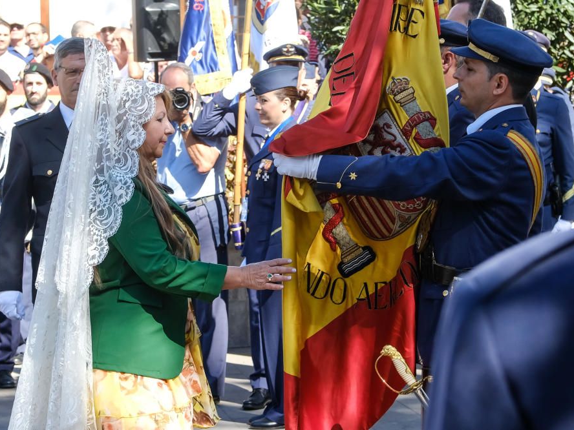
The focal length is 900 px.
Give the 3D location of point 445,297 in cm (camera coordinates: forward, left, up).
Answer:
(340, -60, -31)

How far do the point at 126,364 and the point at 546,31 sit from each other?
6705 millimetres

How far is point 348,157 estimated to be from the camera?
321cm

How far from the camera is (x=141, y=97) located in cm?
309

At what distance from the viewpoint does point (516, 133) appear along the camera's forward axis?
321 centimetres

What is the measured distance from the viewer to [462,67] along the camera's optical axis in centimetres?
338

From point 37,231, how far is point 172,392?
1.77 meters

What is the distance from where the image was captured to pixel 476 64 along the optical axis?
130 inches

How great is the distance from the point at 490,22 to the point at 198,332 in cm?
159

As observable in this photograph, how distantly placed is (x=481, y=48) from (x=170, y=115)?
1.22 m

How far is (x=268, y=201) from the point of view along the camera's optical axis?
18.6 ft

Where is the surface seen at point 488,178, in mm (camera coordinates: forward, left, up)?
(3122, -700, 127)

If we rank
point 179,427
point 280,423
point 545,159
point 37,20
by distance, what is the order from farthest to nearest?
point 37,20 → point 545,159 → point 280,423 → point 179,427

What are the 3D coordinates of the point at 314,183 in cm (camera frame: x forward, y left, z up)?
(331, -10, 12)

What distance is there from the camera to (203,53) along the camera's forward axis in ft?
24.7

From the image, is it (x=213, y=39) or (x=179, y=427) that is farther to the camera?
(x=213, y=39)

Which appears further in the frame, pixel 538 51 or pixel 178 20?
pixel 178 20

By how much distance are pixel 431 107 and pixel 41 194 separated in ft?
6.75

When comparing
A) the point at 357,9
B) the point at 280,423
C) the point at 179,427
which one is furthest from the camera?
the point at 280,423

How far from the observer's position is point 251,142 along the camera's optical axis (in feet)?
22.1

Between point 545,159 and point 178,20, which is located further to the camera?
point 178,20

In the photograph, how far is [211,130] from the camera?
6388 millimetres

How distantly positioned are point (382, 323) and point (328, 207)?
52 cm
